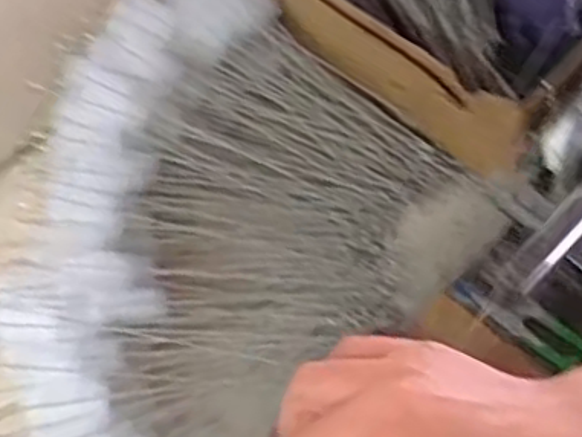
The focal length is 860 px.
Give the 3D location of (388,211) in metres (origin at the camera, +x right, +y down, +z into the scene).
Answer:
(0.068, -0.005, 0.597)

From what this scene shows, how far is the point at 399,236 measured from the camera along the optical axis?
1.936 ft

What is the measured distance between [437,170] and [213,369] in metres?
0.214

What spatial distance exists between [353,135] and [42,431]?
0.279m

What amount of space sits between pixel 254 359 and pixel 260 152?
0.151m

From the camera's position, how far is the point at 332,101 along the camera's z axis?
0.613m

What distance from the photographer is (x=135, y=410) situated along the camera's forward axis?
19.72 inches

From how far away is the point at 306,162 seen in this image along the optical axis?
1.970 ft

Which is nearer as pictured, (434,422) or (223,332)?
(434,422)

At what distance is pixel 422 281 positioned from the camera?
57.6cm

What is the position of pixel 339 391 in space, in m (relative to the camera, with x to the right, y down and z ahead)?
(0.019, 0.066, 0.325)

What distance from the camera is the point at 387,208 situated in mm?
597

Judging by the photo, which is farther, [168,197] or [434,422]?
[168,197]

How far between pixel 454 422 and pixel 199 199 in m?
0.321

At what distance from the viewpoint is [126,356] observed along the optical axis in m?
0.506

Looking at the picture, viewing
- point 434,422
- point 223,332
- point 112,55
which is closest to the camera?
point 434,422

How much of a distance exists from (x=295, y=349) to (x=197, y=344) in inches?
2.39

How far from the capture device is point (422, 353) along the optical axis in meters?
0.324

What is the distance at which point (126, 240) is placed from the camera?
55.6cm

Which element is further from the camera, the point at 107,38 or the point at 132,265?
the point at 107,38

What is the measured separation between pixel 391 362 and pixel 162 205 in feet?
0.948

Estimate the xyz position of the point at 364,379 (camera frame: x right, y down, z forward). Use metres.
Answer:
(0.027, 0.060, 0.317)

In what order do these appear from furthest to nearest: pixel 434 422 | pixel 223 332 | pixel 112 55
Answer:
pixel 112 55, pixel 223 332, pixel 434 422
